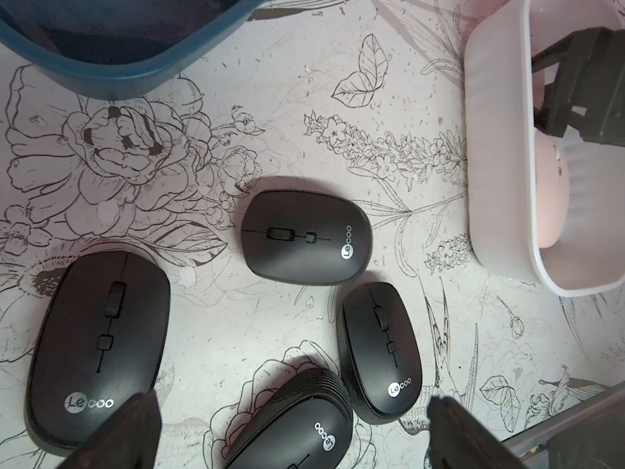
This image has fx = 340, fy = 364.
In this picture, the dark blue storage box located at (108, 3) is left of the gripper or right?
[A] left
[B] right
=> [A] left
side-to-side offset of the white plastic tub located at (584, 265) from fingertips
[A] 278 mm right
[B] 278 mm left
=> [A] 278 mm right
Give the depth of the dark blue storage box relative to the camera.
[A] 195 mm
[B] 137 mm
=> [A] 195 mm
After going 100 mm forward, am I still short of the white plastic tub?
[A] No
[B] Yes
=> [B] Yes
What's the gripper-frame vertical offset between the gripper's line and the dark blue storage box?
[A] 106 mm down
[B] 106 mm up
=> [B] 106 mm up
